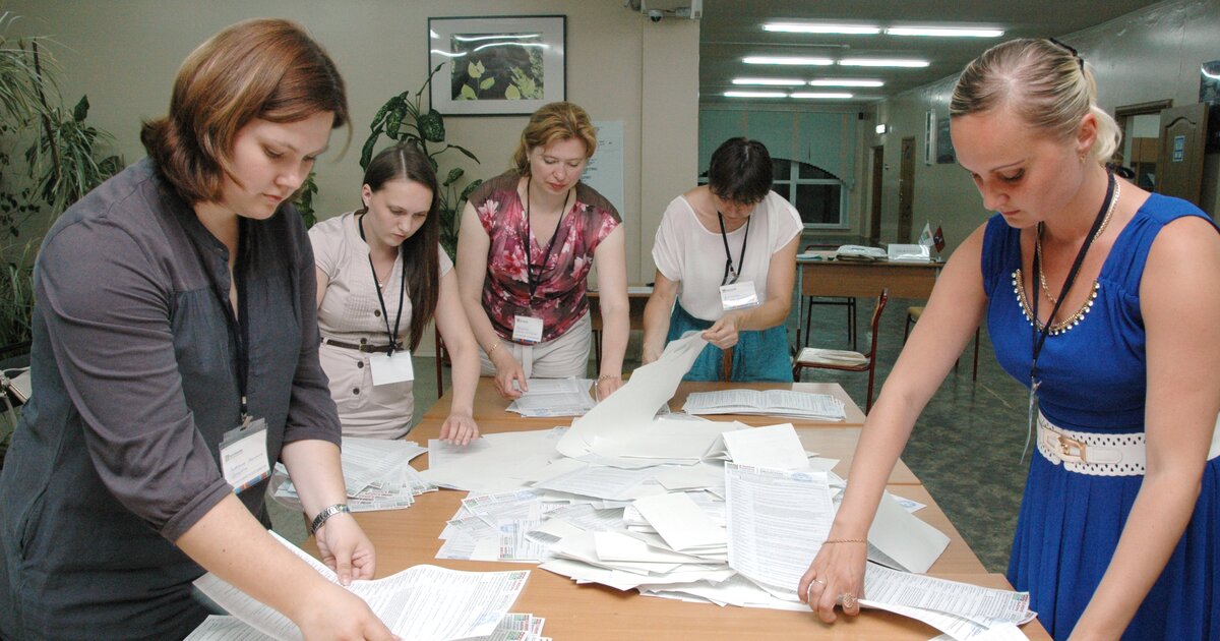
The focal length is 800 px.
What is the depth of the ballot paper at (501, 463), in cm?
178.3
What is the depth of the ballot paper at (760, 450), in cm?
171.7
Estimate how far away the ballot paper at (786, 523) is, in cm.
135.6
